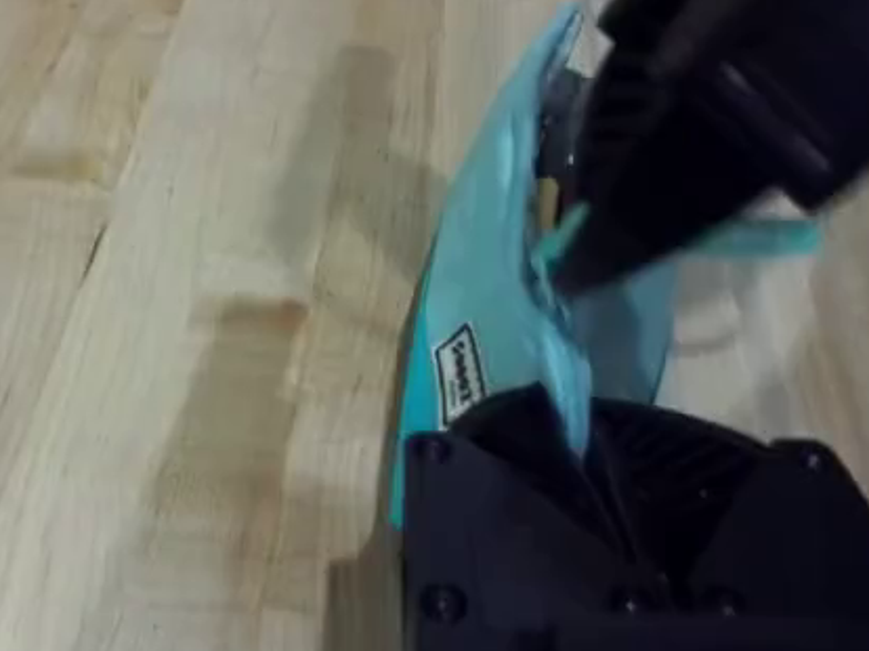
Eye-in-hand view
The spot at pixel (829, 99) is 200 millimetres above the work surface.
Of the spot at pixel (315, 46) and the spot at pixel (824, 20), the spot at pixel (824, 20) is higher.
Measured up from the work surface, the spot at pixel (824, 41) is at 205 millimetres.
